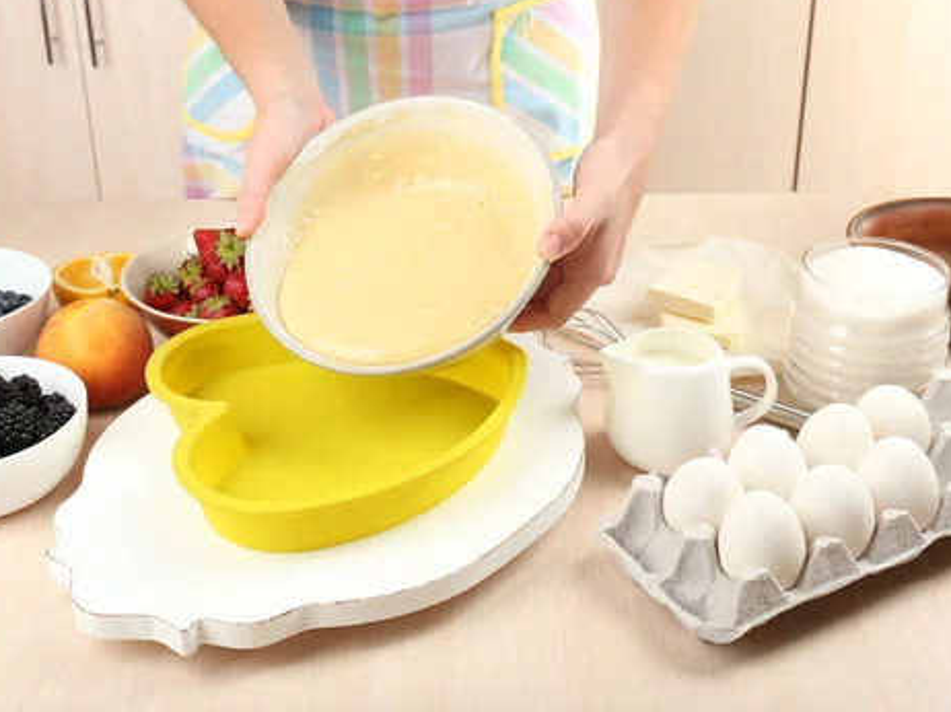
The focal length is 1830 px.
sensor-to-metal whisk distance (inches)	49.9
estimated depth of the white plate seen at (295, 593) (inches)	39.7
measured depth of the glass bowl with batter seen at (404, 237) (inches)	43.8
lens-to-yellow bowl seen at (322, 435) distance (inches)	44.8
